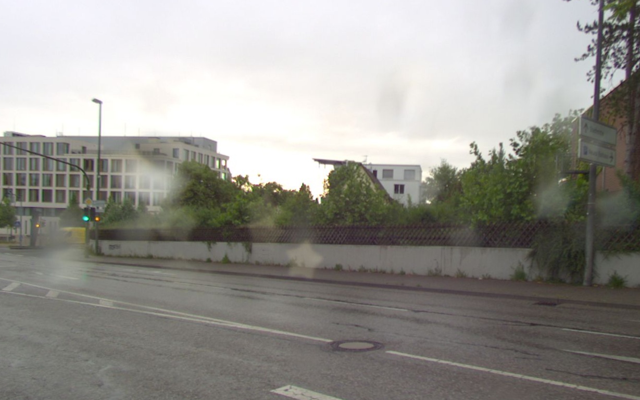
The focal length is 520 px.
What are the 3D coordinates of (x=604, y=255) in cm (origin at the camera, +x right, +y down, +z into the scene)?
(718, 136, 1262)

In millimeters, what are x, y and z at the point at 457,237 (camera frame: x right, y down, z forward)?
(4386, 1164, 16156)

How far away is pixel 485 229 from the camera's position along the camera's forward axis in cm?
1509

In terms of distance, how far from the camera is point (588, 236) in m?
13.9

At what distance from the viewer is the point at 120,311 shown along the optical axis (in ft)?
33.4

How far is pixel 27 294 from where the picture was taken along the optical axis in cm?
1362

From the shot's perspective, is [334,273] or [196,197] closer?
[334,273]

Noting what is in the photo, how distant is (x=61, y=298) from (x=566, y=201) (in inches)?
539

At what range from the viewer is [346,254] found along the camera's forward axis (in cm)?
1897

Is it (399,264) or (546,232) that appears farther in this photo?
(399,264)

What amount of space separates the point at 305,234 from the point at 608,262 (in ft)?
37.1

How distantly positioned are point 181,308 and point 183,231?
1759cm

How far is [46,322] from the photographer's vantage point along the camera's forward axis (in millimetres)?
9074

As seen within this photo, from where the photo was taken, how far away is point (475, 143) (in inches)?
647

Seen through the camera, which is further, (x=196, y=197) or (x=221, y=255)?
(x=196, y=197)

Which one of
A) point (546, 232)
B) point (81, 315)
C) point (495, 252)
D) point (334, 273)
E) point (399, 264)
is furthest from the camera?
point (334, 273)

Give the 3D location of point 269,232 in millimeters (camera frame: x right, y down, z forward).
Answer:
(-2131, 1365, 22427)

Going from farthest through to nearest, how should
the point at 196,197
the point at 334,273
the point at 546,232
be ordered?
the point at 196,197
the point at 334,273
the point at 546,232

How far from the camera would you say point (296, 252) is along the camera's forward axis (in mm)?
20961

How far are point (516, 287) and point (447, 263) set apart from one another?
2.73m

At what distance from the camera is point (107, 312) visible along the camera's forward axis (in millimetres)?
10217

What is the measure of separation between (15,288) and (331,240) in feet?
33.2

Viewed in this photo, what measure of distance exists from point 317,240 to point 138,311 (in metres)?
10.5
